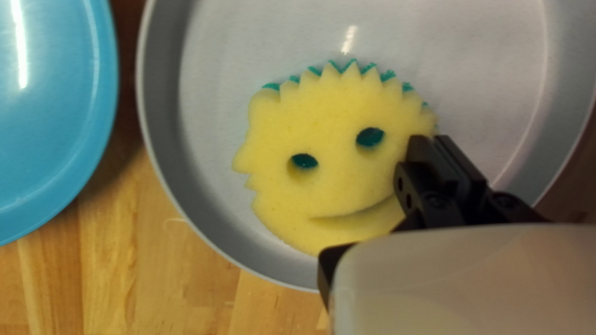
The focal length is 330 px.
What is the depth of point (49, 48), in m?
0.160
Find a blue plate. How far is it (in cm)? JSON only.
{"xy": [50, 124], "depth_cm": 17.5}
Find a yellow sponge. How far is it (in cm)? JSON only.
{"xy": [336, 185], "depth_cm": 16.2}
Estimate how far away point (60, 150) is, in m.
0.181
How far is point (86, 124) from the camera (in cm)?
17.5
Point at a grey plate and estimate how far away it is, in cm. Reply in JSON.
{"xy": [208, 93], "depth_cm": 18.0}
